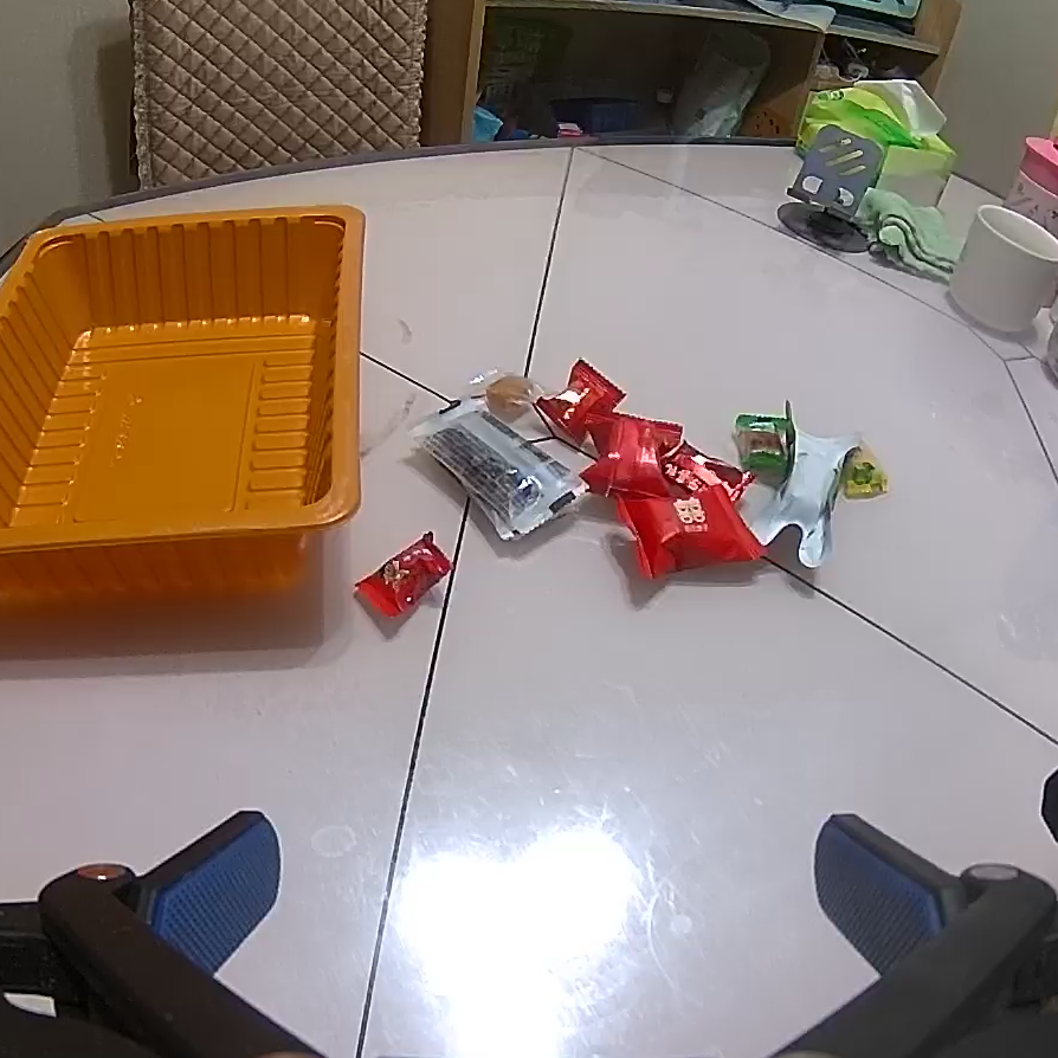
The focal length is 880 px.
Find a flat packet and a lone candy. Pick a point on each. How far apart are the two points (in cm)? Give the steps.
Flat packet: pixel (507, 466), depth ~ 43.0 cm
Lone candy: pixel (402, 573), depth ~ 39.0 cm
Gap across the image ~ 7.0 cm
Depth gap = 43.0 - 39.0 = 4.0 cm
Distance = sqrt(gap across the image**2 + depth gap**2) = sqrt(7.0**2 + 4.0**2) = 8.1 cm
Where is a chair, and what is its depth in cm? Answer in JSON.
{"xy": [282, 14], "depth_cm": 100.3}
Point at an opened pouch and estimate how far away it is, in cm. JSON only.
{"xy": [808, 488], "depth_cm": 45.2}
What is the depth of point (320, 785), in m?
0.342
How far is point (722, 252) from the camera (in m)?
0.655
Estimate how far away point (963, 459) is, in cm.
53.2
